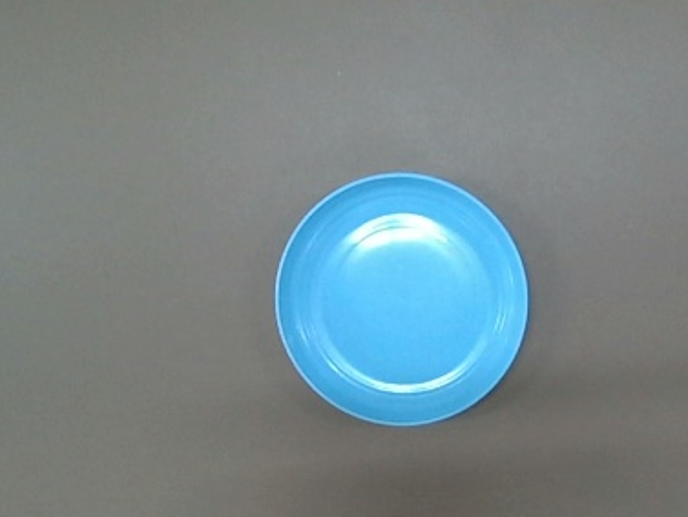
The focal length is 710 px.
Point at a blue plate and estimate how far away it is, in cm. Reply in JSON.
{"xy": [402, 298], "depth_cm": 57.1}
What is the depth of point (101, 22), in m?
0.56
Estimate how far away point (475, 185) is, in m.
0.56
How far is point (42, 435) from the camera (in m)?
0.60
